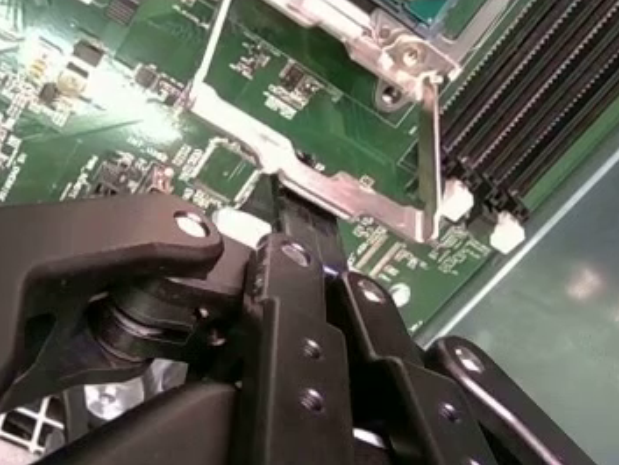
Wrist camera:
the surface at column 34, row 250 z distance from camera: 9 centimeters
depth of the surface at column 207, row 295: 11 centimeters
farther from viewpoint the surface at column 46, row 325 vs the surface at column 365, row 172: The surface at column 365, row 172
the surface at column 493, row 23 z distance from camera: 19 centimeters
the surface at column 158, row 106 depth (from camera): 19 centimeters
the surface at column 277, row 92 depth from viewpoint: 19 centimeters
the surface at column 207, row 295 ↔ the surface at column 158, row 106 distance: 10 centimeters
